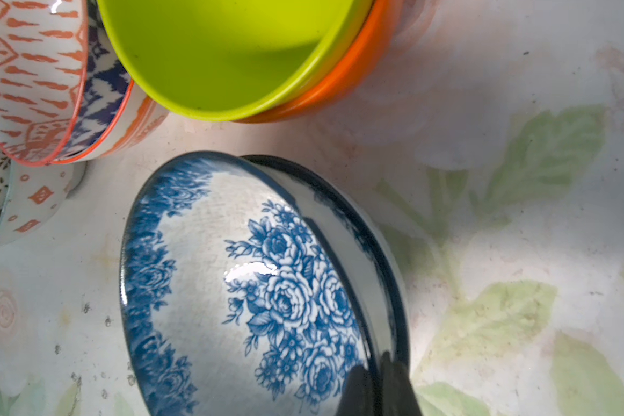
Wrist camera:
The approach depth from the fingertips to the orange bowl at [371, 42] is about 6 cm.
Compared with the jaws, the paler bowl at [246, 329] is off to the left.
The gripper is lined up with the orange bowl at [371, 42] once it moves 0 cm right and 7 cm up.
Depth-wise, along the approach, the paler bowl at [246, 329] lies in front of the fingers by 4 cm.
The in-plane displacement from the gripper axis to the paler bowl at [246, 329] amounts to 5 cm left and 3 cm down.
